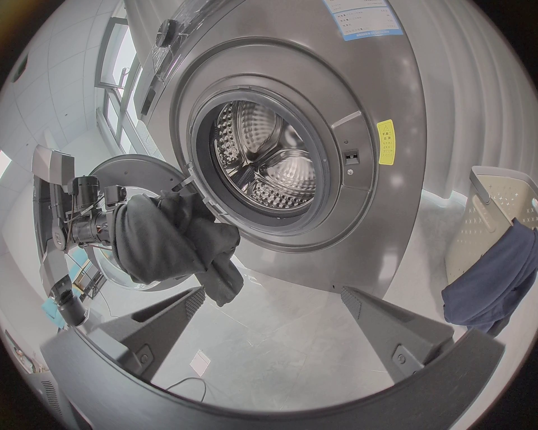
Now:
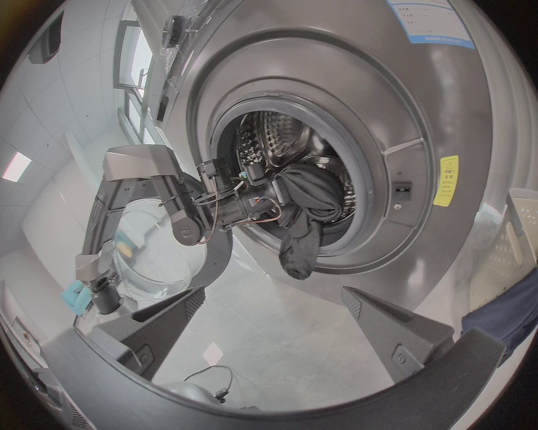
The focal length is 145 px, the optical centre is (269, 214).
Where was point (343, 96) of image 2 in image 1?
[297, 86]
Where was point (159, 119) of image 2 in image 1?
[143, 113]
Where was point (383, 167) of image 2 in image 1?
[332, 139]
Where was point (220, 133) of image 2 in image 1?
[200, 121]
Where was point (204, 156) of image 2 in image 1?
[184, 146]
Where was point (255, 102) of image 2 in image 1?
[230, 93]
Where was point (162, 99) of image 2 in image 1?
[149, 94]
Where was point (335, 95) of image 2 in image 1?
[291, 85]
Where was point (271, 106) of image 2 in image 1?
[243, 97]
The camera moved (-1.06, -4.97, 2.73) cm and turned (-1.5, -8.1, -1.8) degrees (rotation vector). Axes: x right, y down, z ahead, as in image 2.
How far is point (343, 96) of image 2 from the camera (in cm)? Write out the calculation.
Same point in image 1: (297, 86)
Lens distortion: too large to triangulate
Estimated depth ≈ 10.2 cm
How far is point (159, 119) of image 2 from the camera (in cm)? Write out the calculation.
Same point in image 1: (143, 113)
Lens distortion: too large to triangulate
Estimated depth ≈ 28.6 cm
